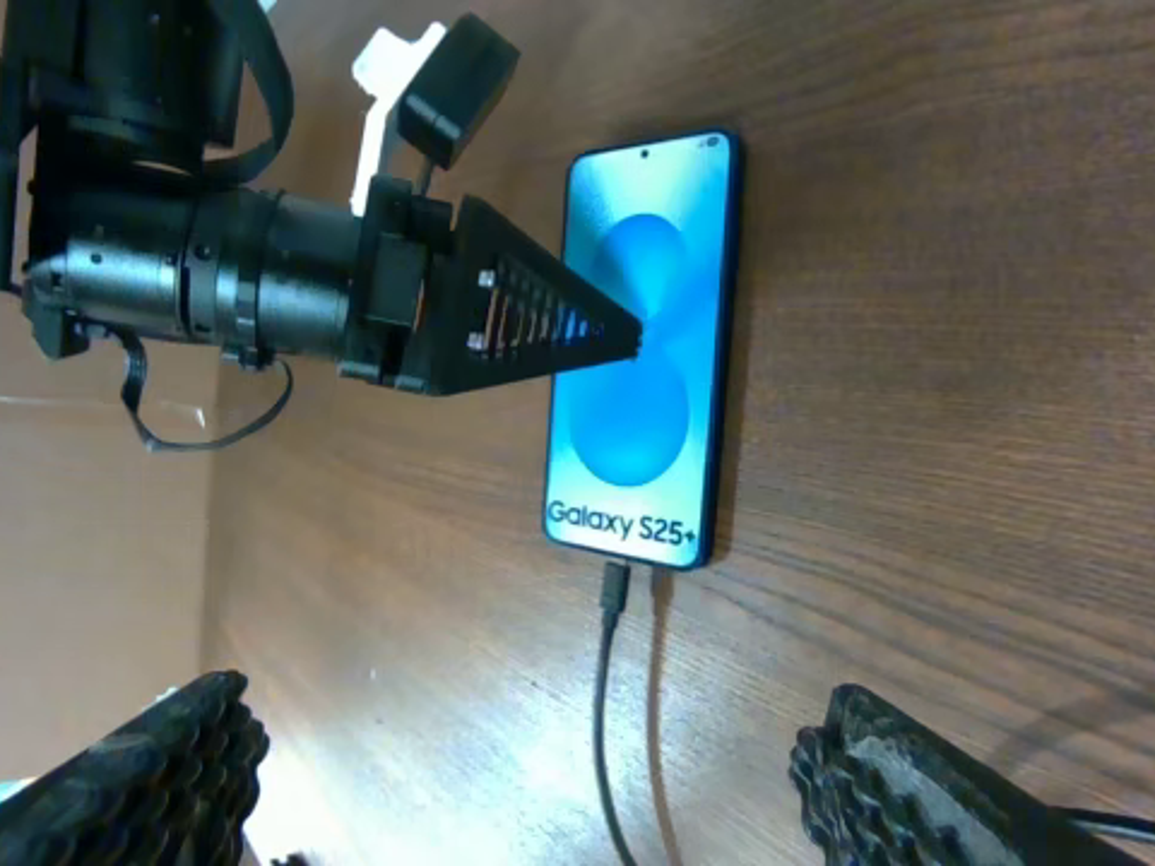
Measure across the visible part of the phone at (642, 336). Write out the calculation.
Actual size: about 16.0 cm
Opposite edges: (626, 557), (657, 140)
Size in the image = sqrt((657 - 626)^2 + (557 - 140)^2) = 418 px
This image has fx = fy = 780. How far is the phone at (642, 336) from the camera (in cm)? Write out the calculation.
Distance = focal length * actual size / size in the image = 780 * 16.0 / 418 = 29.9 cm
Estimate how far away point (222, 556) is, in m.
0.822
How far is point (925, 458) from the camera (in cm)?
22.0
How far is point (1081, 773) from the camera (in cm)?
18.5
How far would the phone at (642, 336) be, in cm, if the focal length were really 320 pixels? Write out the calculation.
Distance = focal length * actual size / size in the image = 320 * 16.0 / 418 = 12.2 cm
